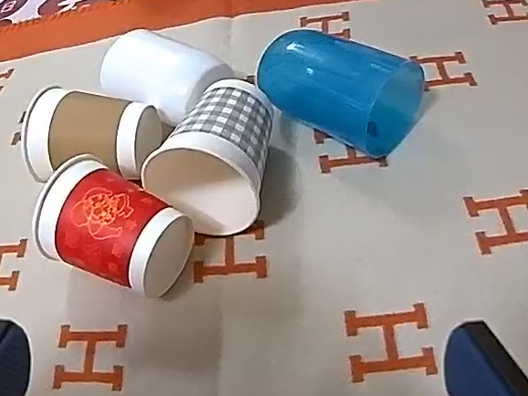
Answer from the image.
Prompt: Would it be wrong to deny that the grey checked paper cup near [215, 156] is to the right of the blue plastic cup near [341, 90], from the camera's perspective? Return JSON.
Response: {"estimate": "no"}

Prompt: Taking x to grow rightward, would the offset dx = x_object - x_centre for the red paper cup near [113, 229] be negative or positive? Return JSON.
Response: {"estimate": "negative"}

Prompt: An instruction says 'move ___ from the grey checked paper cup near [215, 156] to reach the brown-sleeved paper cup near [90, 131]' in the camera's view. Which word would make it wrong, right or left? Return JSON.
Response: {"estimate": "right"}

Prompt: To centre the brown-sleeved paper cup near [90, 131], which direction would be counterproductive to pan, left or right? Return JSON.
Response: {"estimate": "right"}

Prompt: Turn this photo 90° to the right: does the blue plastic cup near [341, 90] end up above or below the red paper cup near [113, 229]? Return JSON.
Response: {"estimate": "below"}

